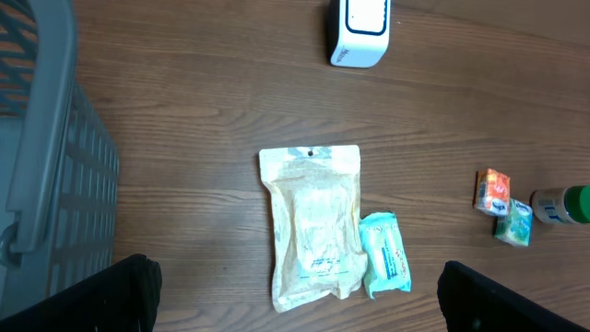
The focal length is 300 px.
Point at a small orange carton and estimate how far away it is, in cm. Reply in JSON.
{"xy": [492, 192], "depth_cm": 53.2}
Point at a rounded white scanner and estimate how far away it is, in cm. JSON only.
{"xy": [357, 17], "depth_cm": 46.7}
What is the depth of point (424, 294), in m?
0.492
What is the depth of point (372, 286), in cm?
44.5
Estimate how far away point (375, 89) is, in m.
0.537
